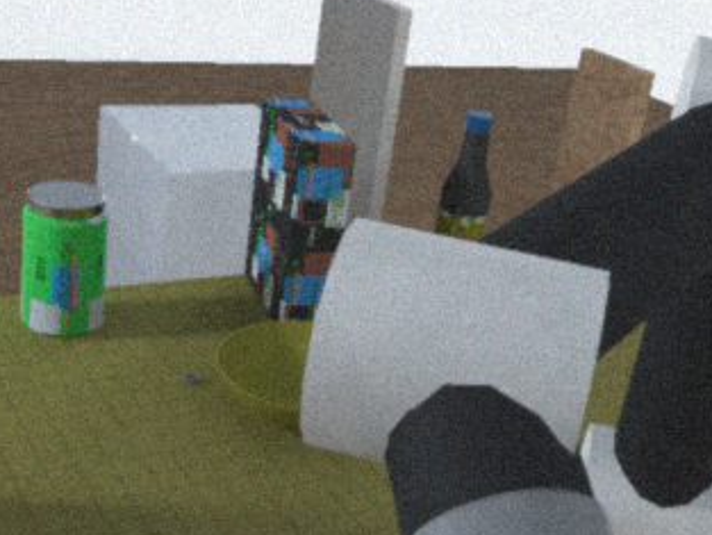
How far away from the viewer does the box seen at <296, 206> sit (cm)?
115.2 centimetres
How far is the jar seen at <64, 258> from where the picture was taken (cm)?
109.7 centimetres
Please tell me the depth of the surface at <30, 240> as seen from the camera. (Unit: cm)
109.9 centimetres
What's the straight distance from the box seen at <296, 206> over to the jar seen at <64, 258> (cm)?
23.7 centimetres
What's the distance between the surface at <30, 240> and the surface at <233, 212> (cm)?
118.8 centimetres
